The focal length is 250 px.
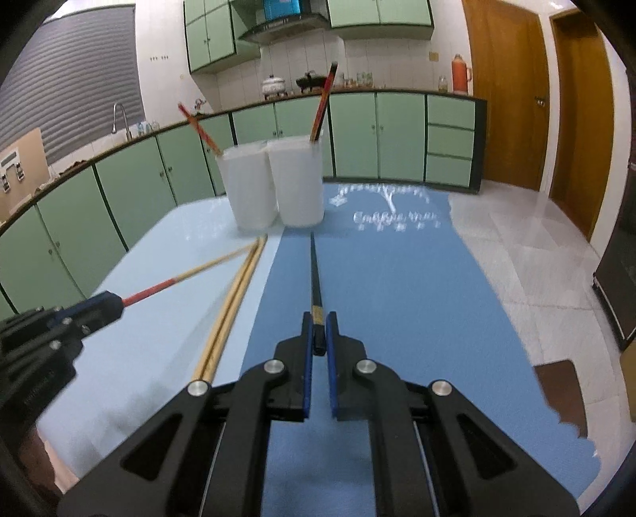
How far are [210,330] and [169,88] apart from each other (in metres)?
2.637

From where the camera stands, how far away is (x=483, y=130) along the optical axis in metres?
1.300

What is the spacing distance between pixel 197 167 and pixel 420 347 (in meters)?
1.991

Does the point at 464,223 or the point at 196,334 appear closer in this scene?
the point at 196,334

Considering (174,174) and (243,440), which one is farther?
(174,174)

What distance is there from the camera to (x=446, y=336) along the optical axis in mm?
185

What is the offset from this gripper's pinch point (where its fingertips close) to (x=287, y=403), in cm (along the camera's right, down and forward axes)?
(-1.1, 0.7, -6.4)

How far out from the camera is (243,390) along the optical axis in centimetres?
6.4

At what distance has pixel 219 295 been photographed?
25.8 cm

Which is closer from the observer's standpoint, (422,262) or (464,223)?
(422,262)

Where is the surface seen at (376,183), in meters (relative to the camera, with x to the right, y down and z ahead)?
(0.471, -0.631, 1.893)

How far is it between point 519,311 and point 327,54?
251.8cm

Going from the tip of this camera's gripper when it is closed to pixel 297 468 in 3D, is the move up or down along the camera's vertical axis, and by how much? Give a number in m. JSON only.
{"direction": "down", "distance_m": 0.098}

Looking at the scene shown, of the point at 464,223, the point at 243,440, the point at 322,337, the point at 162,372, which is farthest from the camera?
the point at 464,223

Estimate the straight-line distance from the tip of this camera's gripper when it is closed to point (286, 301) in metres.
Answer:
0.118

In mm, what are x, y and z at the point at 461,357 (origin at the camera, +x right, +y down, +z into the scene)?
(118, 80, 165)

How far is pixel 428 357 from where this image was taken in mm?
172

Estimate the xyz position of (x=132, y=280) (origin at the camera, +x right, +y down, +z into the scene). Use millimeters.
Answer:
(-291, 32, 298)

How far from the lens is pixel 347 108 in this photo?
1.589m

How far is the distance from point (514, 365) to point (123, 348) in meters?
0.392

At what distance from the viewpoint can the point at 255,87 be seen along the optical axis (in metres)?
2.127

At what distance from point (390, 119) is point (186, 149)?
1545mm

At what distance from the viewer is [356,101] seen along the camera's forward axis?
60.06 inches

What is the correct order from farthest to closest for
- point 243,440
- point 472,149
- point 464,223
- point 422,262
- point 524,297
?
1. point 472,149
2. point 464,223
3. point 524,297
4. point 422,262
5. point 243,440

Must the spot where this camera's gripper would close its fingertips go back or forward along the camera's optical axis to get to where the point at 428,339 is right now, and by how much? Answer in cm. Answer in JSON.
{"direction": "forward", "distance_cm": 5.7}

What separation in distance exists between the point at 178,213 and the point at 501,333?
61.0 centimetres

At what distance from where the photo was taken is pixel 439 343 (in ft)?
0.594
